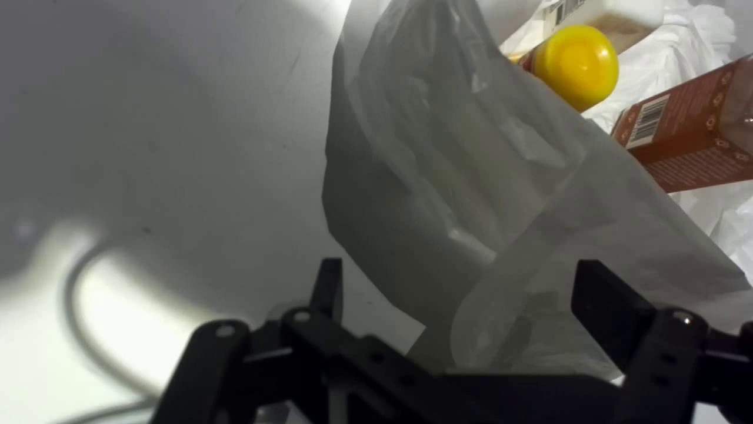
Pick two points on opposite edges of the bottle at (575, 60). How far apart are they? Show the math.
Actual size ≈ 3.5 cm
Opposite edges: (548, 39), (613, 90)
Apparent size = √((613 − 548)² + (90 − 39)²) = 83 px
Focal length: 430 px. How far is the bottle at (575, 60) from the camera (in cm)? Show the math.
Depth = focal length × actual size ÷ apparent size = 430 × 3.5 ÷ 83 = 18.1 cm
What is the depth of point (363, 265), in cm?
22.0
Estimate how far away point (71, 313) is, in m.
0.191
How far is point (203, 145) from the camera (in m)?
0.207
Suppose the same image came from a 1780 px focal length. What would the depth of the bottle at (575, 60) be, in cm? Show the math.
Depth = focal length × actual size ÷ apparent size = 1780 × 3.5 ÷ 83 = 75.1 cm
